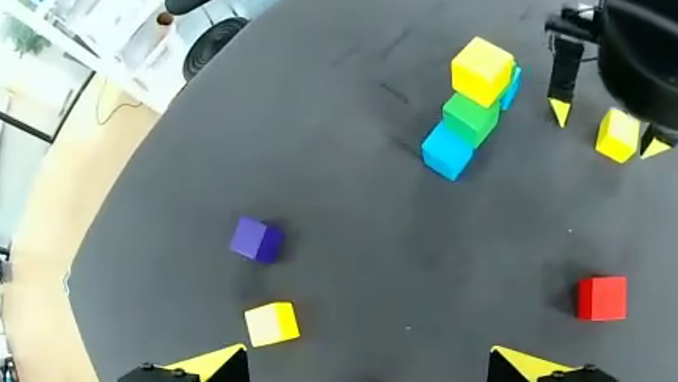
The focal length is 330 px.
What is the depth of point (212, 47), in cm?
97.5
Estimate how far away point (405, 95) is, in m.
0.288
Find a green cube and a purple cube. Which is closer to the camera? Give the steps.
Green cube: pixel (471, 121), depth ≈ 20.7 cm
Purple cube: pixel (255, 239), depth ≈ 26.4 cm
Comparison: 20.7 < 26.4
Closer to the camera: green cube
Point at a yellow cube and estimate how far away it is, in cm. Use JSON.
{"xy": [482, 66], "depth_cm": 17.9}
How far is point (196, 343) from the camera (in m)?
0.292
